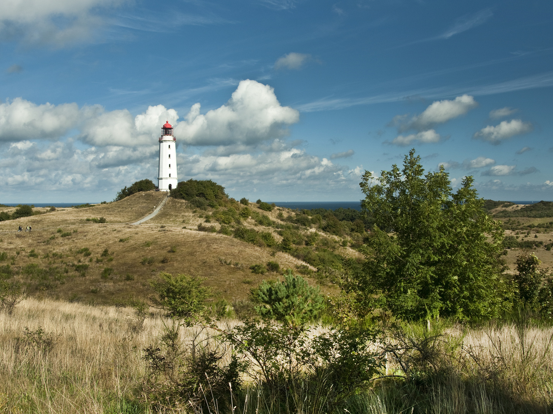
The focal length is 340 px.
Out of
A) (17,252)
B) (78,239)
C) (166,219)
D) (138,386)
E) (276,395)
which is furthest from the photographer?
(166,219)

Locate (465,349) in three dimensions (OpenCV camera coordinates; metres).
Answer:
(2.55, 1.93, 4.68)

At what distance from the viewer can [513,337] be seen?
17.9ft

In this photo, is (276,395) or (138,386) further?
(138,386)

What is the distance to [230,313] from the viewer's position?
48.3ft

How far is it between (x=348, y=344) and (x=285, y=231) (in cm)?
4467

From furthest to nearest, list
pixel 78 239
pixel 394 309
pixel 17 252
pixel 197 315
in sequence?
pixel 78 239
pixel 17 252
pixel 394 309
pixel 197 315

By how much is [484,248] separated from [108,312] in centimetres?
1310

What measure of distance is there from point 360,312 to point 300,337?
7.83m

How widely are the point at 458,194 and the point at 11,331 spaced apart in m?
12.2

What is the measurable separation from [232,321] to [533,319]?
7821 millimetres

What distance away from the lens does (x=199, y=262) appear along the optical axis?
1107 inches

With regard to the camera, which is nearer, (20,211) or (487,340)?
(487,340)

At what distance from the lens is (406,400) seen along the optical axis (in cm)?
358

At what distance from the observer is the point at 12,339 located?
6014 mm

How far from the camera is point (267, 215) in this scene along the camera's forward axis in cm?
6101

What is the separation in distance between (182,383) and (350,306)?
28.8 feet

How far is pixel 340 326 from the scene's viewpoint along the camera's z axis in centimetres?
542

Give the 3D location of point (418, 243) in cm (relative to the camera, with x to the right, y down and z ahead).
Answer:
(418, 109, 1024)

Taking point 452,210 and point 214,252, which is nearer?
point 452,210

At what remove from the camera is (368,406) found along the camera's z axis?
338cm

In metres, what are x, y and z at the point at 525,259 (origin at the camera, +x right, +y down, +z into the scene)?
(9.23, 1.97, 12.91)

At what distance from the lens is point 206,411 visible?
361 centimetres
